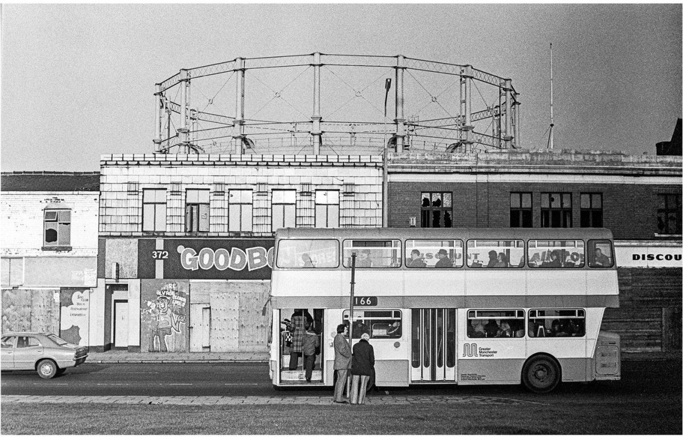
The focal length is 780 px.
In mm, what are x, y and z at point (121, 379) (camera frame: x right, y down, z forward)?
(-6981, 5120, 24688)

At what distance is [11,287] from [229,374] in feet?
45.5

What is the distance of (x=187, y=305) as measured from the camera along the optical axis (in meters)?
35.0

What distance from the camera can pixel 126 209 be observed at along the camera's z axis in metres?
35.5

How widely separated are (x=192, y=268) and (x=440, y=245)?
1673 cm

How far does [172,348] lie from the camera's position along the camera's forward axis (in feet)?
114

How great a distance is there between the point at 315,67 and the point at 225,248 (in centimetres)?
1018

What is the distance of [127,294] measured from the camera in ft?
116

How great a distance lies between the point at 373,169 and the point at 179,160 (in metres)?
8.93

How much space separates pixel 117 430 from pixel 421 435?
5.96 metres

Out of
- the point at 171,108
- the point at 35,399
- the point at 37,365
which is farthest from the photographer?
the point at 171,108

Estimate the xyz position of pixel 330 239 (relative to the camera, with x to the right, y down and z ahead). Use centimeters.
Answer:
(-31, 59, 2162)

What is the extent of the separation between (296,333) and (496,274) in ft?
19.1

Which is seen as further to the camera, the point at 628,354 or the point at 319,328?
the point at 628,354

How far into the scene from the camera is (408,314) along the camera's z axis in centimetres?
2162

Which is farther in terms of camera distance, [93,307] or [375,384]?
[93,307]

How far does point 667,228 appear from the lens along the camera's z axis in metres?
35.3

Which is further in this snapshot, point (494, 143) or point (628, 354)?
point (494, 143)

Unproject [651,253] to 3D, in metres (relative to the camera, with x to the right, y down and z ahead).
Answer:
(13.89, 1.57, 34.88)

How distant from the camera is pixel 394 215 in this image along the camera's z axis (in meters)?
35.4

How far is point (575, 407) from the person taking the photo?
718 inches

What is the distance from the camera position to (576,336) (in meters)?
22.0

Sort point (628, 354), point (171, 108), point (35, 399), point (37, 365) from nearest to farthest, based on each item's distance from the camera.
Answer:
point (35, 399) → point (37, 365) → point (628, 354) → point (171, 108)
